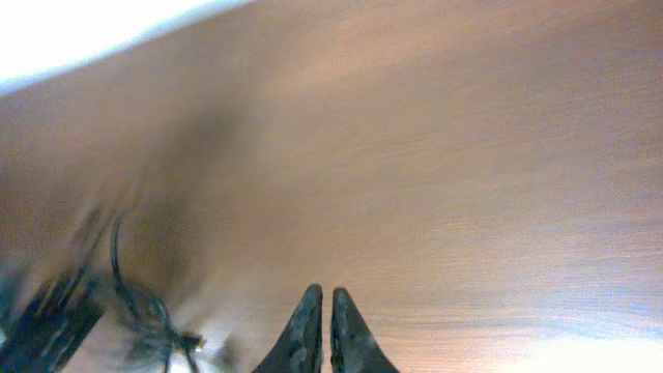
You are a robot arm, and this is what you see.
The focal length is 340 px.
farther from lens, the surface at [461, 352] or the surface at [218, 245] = surface at [218, 245]
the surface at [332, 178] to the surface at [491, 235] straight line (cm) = 16.2
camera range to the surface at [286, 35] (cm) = 39.0
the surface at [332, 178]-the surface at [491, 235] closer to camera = surface at [491, 235]
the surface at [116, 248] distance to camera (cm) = 45.1
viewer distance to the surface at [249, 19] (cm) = 41.0
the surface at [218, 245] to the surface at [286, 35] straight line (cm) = 25.8
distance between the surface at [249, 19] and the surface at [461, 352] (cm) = 43.0
